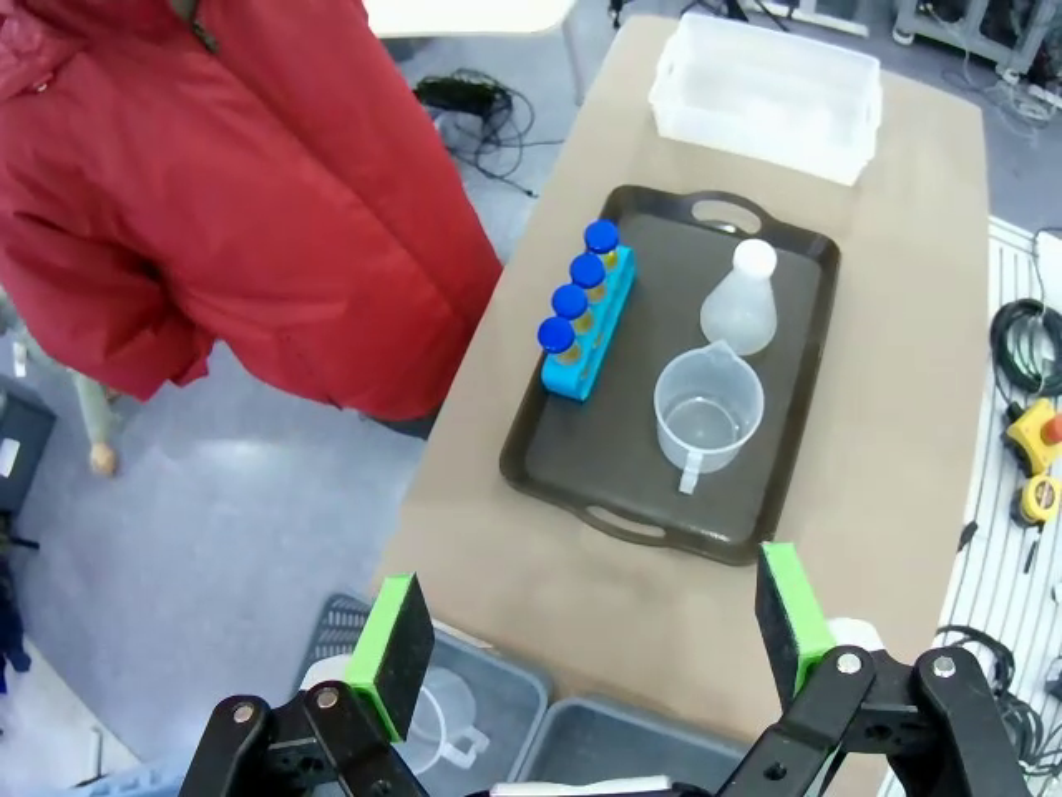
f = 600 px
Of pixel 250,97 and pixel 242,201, pixel 250,97 is higher.
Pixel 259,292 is 19.2 cm above the tabletop.
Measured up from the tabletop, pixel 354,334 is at 6.8 cm.
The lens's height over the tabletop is 61.7 cm.
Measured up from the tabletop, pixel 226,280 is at 22.8 cm.
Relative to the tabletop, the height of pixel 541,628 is 0.0 cm.
